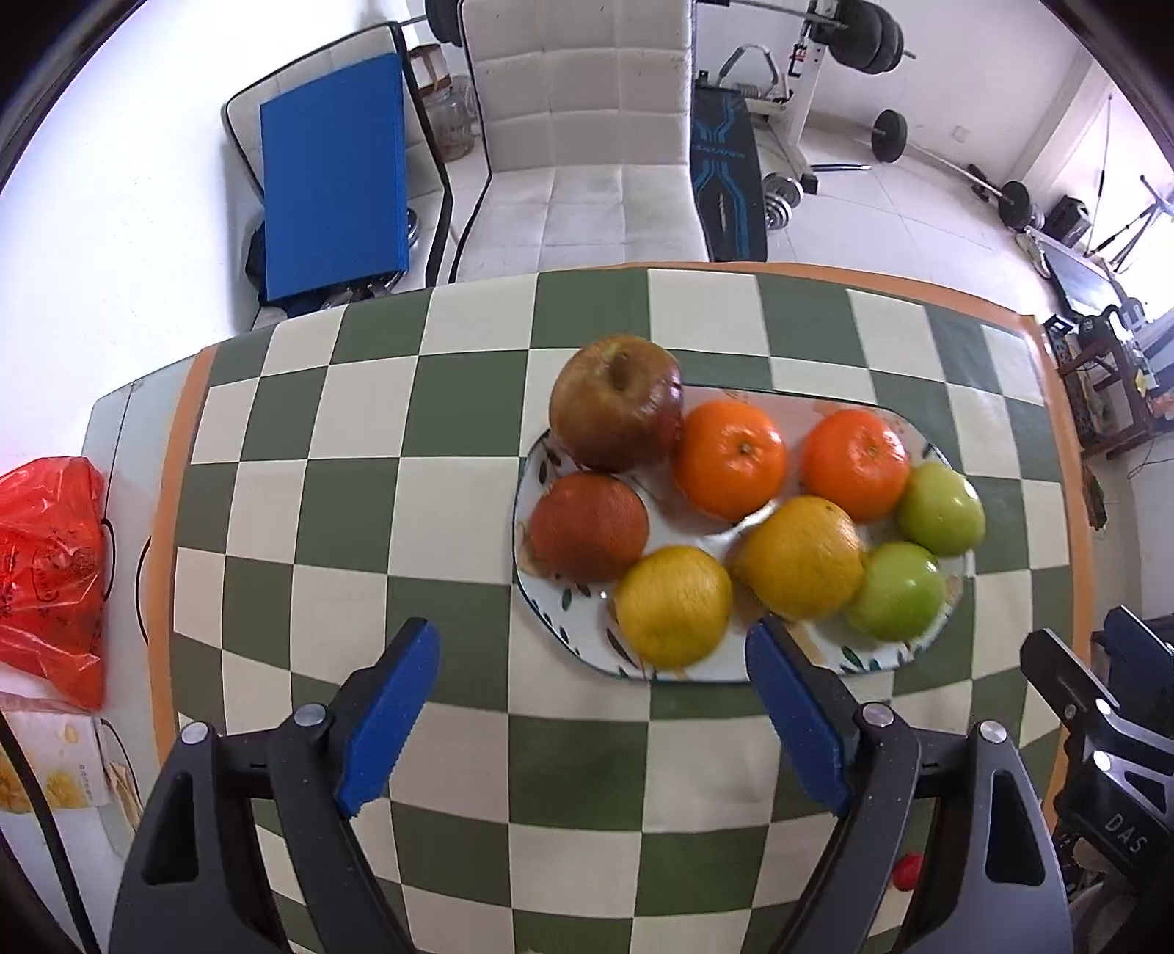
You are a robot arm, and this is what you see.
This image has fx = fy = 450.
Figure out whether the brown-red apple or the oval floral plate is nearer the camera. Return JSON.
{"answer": "brown-red apple"}
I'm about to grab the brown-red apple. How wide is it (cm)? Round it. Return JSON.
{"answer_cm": 6}
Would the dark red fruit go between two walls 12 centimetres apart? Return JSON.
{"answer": true}
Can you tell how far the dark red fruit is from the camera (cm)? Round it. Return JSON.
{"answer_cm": 20}
